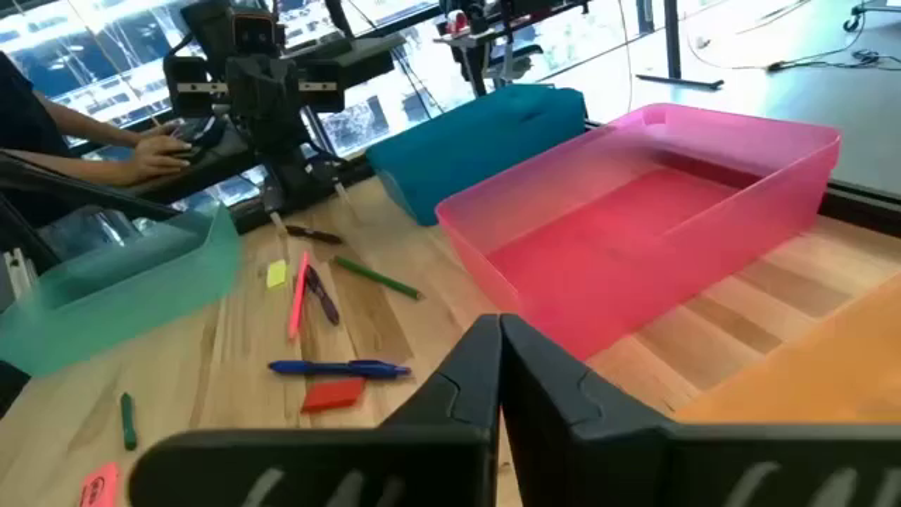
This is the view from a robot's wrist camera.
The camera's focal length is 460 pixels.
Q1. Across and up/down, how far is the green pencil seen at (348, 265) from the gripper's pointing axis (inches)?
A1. 5.3 inches left / 5.2 inches down.

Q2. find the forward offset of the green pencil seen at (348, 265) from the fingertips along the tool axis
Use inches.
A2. Approx. 14.8 inches.

